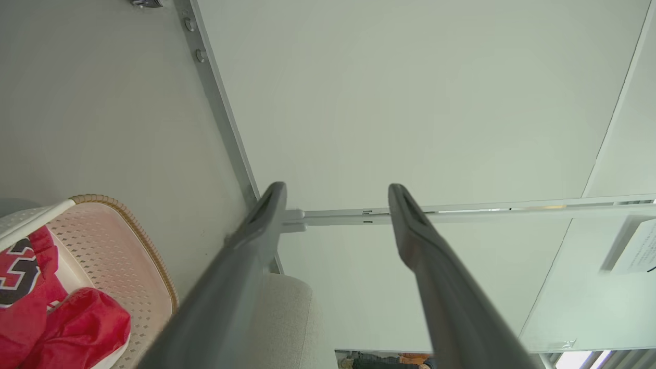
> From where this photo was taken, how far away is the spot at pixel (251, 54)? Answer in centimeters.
Somewhere near 70 centimeters.
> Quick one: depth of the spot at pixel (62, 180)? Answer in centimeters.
Approximately 41 centimeters.
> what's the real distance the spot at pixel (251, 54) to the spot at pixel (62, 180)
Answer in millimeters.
roughly 521 millimeters
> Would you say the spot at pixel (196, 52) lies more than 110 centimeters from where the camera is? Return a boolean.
false
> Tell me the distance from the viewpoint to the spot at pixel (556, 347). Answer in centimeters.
Roughly 134 centimeters from the viewpoint.
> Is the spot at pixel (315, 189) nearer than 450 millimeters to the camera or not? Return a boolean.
false
